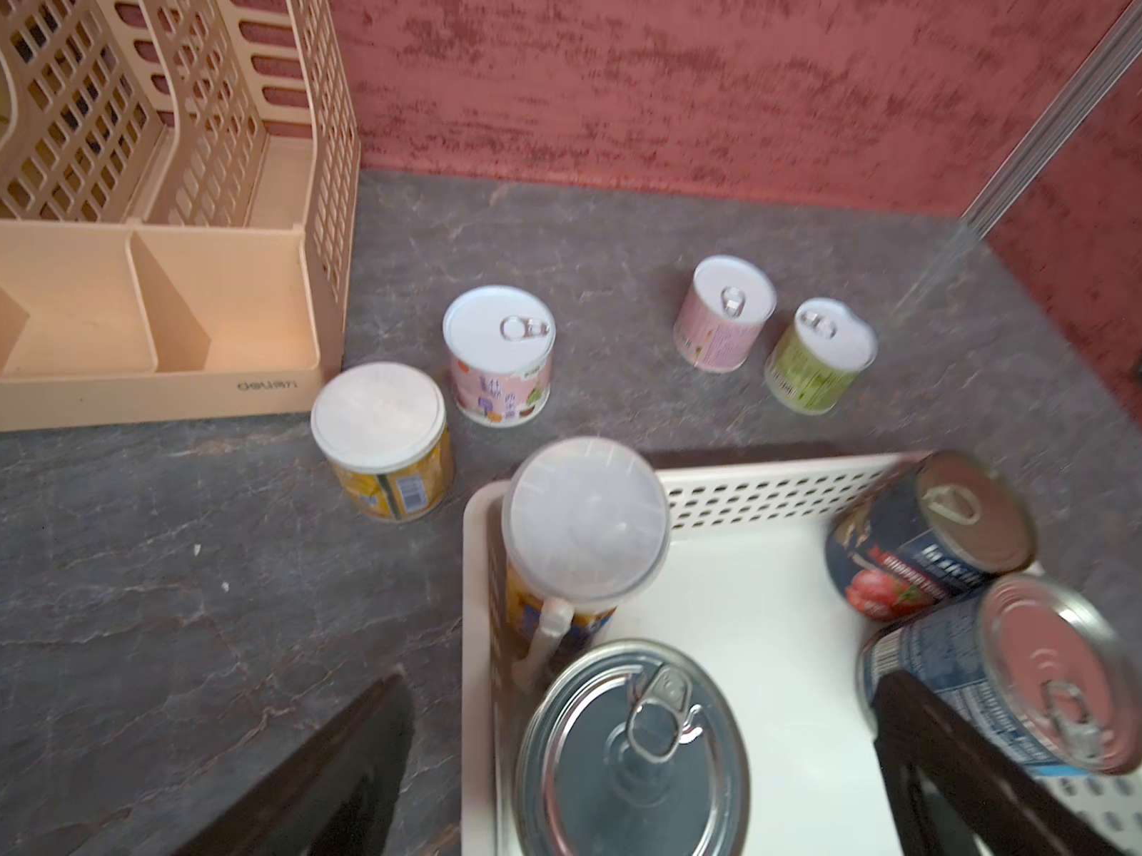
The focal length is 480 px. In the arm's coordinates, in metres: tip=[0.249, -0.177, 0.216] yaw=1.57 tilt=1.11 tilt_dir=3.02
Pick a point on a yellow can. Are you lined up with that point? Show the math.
Yellow can: pixel (378, 417)
Going straight down, the gripper lands at: (577, 741)
Gap right in the picture ≈ -0.117 m
Gap up in the picture ≈ 0.143 m
Picture right, in the arm's axes = (cos(yaw), sin(yaw)) = (cos(1.57), sin(1.57)) = (0.001, 1.000)
Picture up, in the arm's axes = (-sin(yaw), cos(yaw)) = (-1.000, 0.001)
Move = gap right · picture right + gap up · picture up = -0.117 · (0.001, 1.000) + 0.143 · (-1.000, 0.001) = (-0.143, -0.117) m
Goal = tip + move = (0.249, -0.177) + (-0.143, -0.117) = (0.106, -0.294) m
Length of the move = √((-0.143)² + (-0.117)²) = 0.185 m
Lined up (within 0.02 m)? 0.185 ≥ 0.02, so no
